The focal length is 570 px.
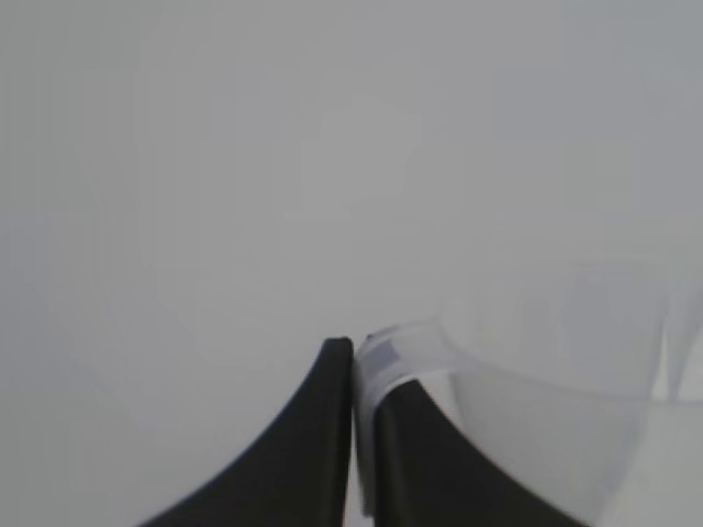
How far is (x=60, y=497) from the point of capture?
35.6cm

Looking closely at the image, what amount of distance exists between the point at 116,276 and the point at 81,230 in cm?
3.5

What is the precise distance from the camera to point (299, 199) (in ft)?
1.169

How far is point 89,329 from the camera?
13.89 inches

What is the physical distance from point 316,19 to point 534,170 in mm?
169

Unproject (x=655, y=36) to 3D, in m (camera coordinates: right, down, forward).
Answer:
(0.192, -0.137, 0.370)

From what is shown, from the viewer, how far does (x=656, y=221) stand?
36.9 cm

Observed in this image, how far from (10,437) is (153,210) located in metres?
0.165

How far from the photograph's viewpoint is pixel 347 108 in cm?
35.7

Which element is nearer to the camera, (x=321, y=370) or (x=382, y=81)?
(x=321, y=370)

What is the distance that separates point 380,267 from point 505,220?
8.6 centimetres

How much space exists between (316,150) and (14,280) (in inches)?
7.88

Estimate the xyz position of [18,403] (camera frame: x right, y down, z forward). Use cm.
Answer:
(-20.9, 9.5, 35.2)

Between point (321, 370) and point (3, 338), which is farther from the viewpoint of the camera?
point (3, 338)

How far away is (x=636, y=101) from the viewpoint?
0.372m

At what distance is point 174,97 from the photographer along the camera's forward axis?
35.6 cm

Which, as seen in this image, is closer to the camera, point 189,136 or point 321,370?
point 321,370

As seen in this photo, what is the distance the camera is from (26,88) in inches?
13.57

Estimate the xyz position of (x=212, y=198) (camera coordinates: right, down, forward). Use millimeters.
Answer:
(-91, -31, 354)

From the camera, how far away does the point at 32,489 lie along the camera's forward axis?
0.355m

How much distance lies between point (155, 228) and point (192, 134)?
0.207 feet
